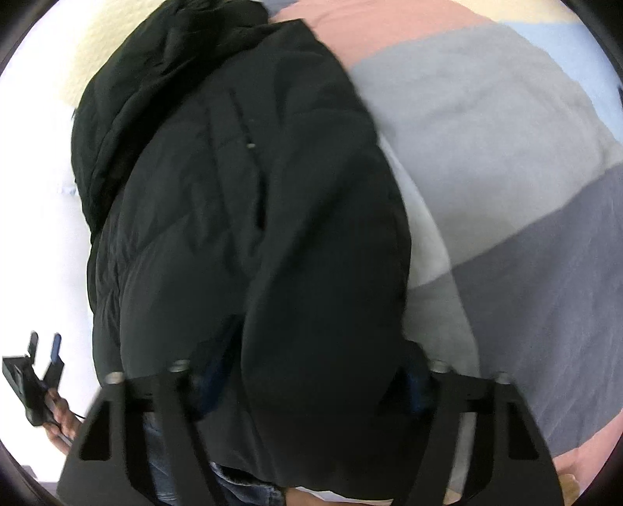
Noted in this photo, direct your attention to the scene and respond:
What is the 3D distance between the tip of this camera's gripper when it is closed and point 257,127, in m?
0.120

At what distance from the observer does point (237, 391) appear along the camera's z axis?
0.095 metres

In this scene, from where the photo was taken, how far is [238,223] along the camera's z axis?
0.118 m

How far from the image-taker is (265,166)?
12.2 cm

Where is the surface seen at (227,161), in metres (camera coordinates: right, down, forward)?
(-0.049, -0.058, 0.133)

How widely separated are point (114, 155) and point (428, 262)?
1.174ft

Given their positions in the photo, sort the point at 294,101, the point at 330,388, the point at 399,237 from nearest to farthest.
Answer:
the point at 330,388, the point at 399,237, the point at 294,101

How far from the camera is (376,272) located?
0.281 ft

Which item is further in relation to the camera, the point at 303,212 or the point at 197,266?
the point at 197,266

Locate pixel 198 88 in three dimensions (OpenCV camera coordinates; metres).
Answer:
(-0.113, -0.173, 0.182)

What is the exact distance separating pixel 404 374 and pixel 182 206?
159 mm

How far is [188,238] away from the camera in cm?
13.4

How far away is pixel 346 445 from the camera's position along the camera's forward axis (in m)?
0.067

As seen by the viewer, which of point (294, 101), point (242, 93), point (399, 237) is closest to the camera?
point (399, 237)

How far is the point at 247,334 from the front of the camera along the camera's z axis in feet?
0.286

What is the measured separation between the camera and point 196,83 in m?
0.189

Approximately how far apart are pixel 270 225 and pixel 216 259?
0.133 ft

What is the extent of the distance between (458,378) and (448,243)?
6.3 centimetres

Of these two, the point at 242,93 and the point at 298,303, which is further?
the point at 242,93

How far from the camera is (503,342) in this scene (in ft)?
0.247

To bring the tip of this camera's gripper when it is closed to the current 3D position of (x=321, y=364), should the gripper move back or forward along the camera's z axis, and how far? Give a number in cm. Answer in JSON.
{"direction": "back", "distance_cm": 5.0}

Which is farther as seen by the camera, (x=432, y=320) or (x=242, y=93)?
(x=242, y=93)

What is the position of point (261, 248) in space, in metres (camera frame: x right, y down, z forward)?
(-0.022, -0.004, 0.110)

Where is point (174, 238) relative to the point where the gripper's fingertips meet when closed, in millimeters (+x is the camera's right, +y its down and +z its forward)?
(-90, -48, 13)

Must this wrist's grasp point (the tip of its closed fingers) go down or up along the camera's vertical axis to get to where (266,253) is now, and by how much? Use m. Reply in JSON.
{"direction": "up", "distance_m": 0.038}

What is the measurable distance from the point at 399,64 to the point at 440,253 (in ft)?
0.447

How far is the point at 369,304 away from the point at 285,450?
0.068 m
